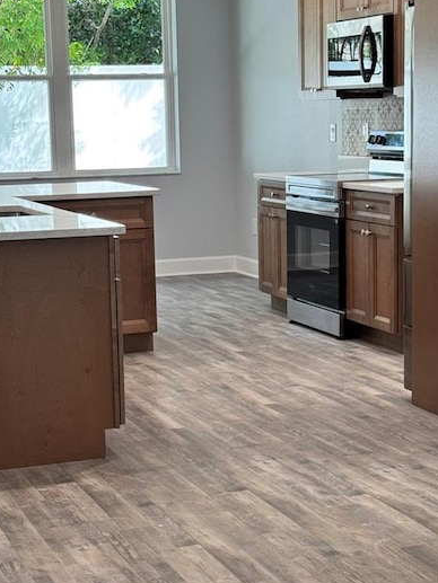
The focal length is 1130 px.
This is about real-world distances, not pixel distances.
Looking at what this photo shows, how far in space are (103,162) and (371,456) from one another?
536 cm

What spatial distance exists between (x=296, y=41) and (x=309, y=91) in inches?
33.9

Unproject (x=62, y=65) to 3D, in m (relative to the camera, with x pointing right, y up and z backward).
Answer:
(-1.22, 1.77, -8.88)

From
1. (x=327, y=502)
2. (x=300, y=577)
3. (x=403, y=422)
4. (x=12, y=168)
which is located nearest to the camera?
(x=300, y=577)

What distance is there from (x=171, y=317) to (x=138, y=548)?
411 cm

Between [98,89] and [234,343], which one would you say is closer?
[234,343]

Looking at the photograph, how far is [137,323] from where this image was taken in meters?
6.24

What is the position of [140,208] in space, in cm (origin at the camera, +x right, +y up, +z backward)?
(-43, 46, -619)

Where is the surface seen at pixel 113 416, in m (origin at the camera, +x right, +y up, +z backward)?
(-0.41, -0.48, -4.33)

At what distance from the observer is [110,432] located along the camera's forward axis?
4708mm

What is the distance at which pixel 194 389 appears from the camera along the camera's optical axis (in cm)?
541

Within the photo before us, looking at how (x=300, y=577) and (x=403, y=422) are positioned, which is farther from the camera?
(x=403, y=422)

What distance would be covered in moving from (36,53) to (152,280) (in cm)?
333

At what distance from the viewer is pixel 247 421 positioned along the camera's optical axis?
4.83 meters

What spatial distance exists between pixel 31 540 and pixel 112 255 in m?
1.22

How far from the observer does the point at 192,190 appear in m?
9.39

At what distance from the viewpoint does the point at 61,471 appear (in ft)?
13.7

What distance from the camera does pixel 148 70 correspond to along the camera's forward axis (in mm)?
9197

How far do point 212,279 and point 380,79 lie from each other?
10.3 ft

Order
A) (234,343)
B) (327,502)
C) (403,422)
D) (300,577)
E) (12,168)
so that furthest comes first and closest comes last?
1. (12,168)
2. (234,343)
3. (403,422)
4. (327,502)
5. (300,577)

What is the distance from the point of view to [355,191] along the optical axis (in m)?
6.23

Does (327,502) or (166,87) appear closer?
(327,502)

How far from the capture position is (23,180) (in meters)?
8.84
